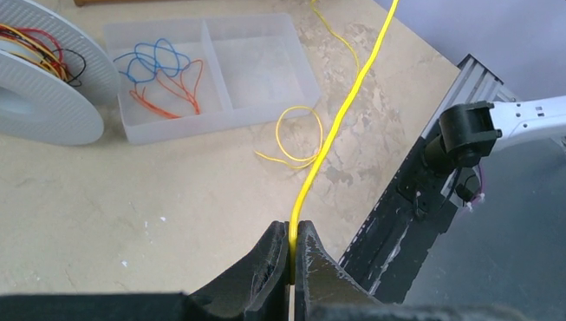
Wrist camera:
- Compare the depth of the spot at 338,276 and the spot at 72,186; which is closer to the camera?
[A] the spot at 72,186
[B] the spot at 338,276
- B
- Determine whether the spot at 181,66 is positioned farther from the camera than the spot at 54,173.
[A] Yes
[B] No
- A
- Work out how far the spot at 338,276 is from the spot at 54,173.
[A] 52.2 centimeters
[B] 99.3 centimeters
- A
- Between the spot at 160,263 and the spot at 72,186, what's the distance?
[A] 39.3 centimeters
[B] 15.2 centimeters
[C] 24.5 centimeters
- B
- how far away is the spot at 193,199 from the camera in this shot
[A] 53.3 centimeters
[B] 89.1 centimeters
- A
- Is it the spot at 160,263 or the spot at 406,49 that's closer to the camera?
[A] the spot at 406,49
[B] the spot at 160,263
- B
